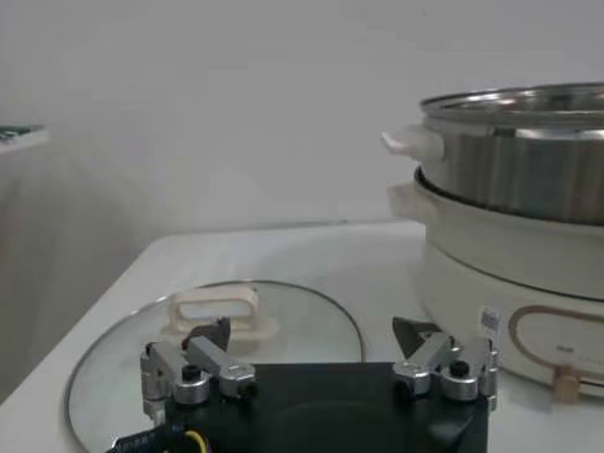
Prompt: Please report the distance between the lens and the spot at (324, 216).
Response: 0.721 metres

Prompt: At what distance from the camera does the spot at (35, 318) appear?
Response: 0.814 metres

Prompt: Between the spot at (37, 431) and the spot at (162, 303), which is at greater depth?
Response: the spot at (162, 303)

